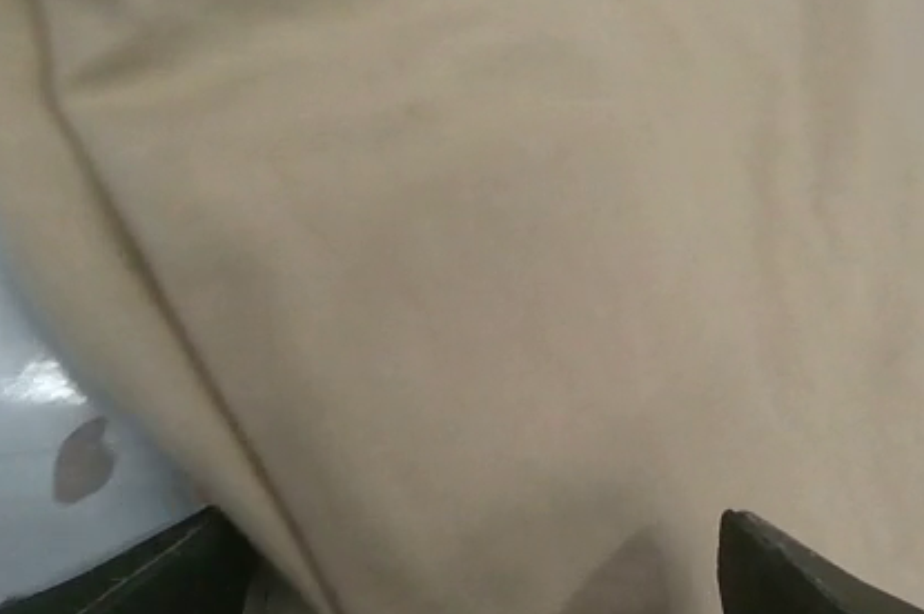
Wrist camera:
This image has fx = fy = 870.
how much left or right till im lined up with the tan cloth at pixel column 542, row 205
Looks like 1.1cm right.
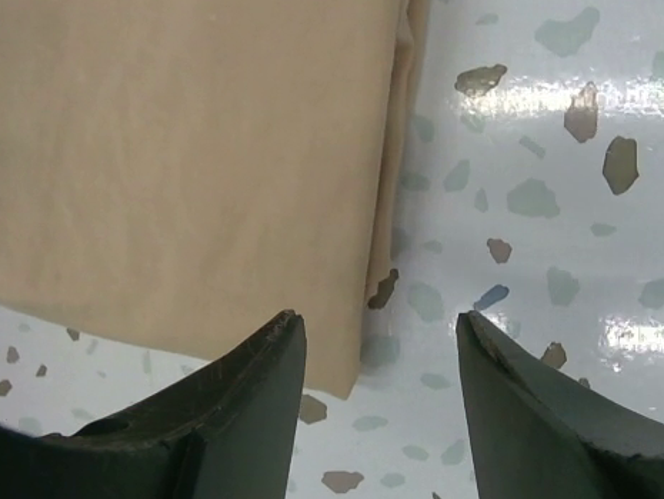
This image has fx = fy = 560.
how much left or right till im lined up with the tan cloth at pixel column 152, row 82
Looks like 10.3cm left.
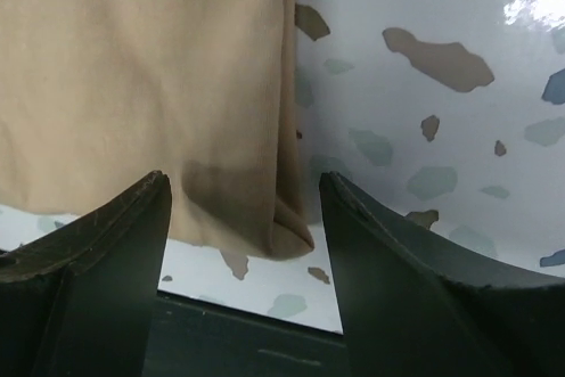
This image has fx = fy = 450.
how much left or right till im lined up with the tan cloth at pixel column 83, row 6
Looks like 5.1cm left.
